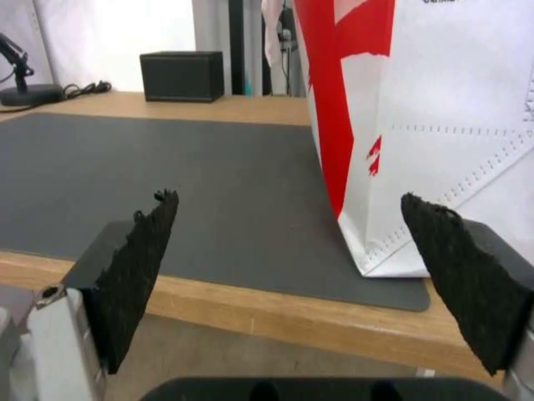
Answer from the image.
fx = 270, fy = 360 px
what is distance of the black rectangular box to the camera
74.0 cm
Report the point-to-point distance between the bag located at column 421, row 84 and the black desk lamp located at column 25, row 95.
96.1 cm
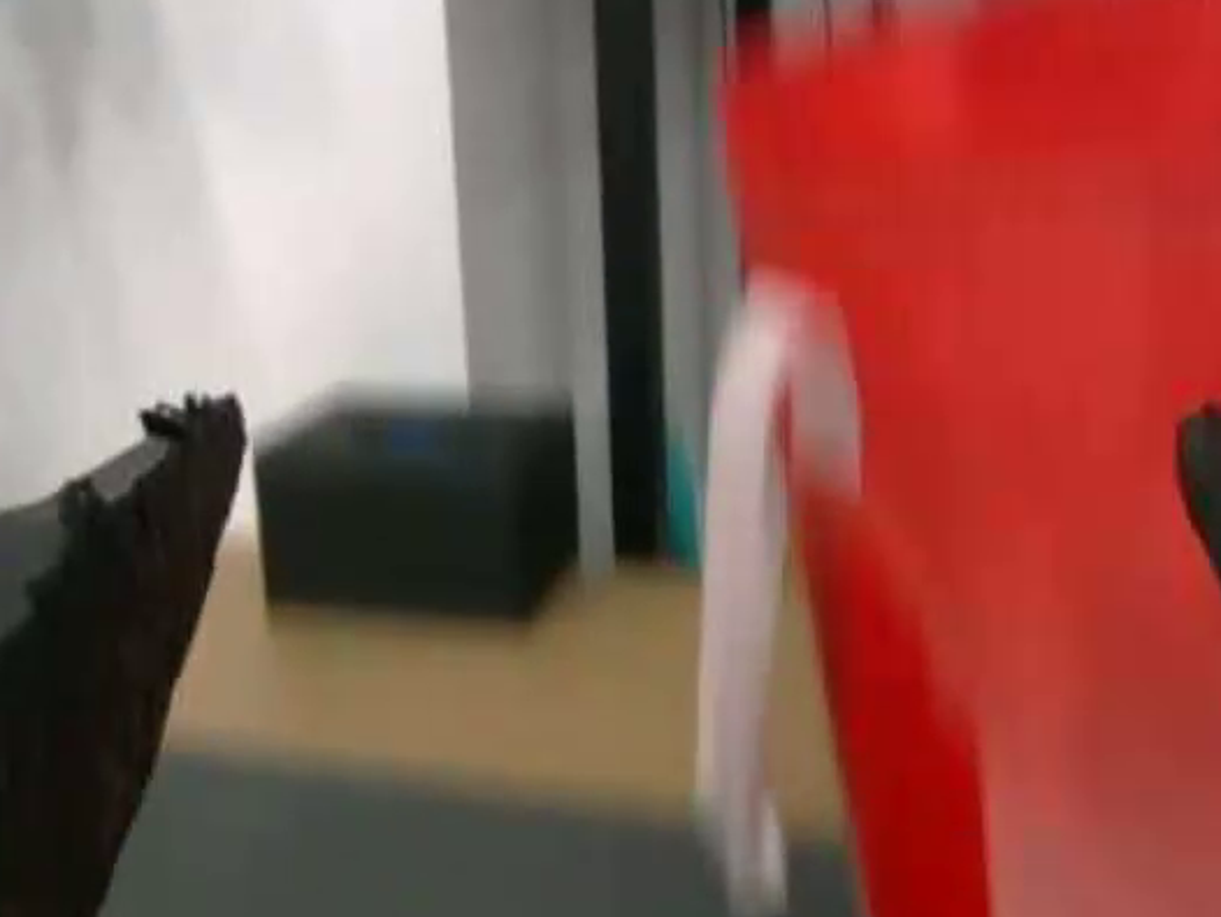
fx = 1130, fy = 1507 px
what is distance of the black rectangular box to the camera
76.0 cm
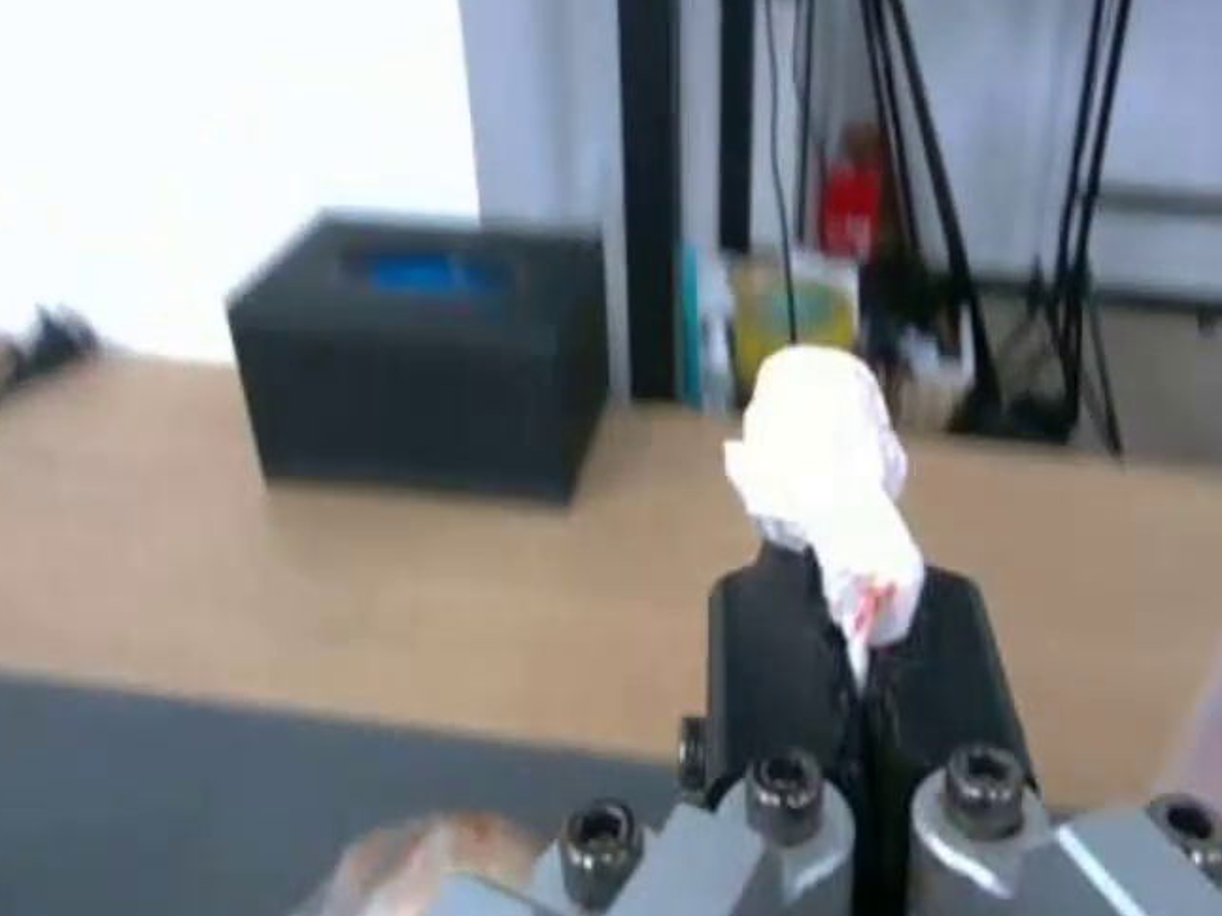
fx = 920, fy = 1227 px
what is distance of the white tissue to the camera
12.3 cm
